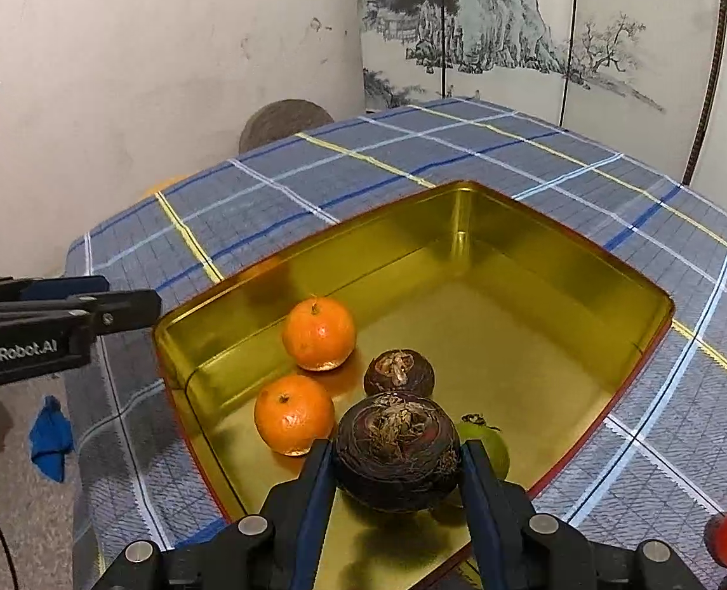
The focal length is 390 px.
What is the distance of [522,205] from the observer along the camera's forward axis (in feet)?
0.796

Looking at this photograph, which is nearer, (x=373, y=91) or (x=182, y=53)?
(x=182, y=53)

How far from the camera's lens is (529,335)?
218 mm

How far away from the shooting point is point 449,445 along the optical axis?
10.2 cm

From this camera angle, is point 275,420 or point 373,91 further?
point 373,91

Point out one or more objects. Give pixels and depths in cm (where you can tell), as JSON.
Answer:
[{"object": "painted screen", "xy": [526, 16]}, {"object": "green tomato", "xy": [491, 444]}, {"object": "gold tin", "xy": [590, 250], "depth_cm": 20.9}]

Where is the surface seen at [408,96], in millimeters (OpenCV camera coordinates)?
(170, -840, 1483)

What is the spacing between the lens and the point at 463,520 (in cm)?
14.3

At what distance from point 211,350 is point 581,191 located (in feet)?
1.267

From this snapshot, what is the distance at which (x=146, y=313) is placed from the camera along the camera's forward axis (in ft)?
0.542

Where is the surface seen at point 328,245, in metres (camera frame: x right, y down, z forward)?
(-0.021, -0.031, 0.236)

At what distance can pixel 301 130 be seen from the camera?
159.7cm

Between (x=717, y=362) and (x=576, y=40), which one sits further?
(x=576, y=40)

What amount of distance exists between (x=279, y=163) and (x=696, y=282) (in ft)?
1.538

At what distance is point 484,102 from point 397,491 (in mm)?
732

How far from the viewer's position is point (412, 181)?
387 millimetres

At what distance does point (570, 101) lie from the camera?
92.6 centimetres

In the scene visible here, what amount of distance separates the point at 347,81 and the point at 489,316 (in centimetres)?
176.3
